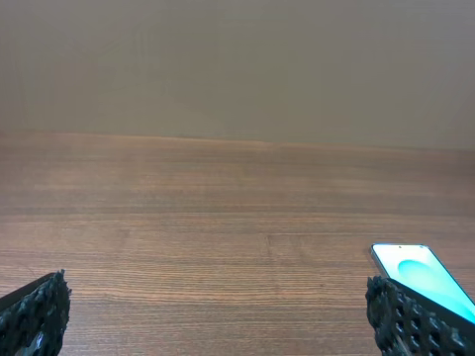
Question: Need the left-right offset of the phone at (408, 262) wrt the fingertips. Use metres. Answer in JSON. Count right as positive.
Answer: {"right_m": 0.202}

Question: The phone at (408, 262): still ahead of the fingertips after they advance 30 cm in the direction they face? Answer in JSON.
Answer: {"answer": false}

